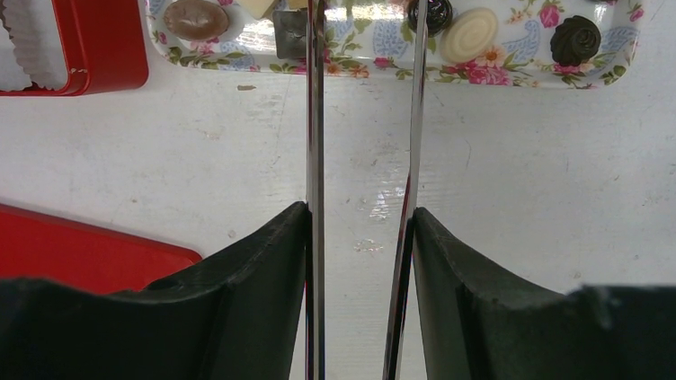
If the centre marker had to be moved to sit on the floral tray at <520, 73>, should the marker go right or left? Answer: right
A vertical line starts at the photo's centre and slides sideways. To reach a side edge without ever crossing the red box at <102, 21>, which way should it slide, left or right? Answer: right
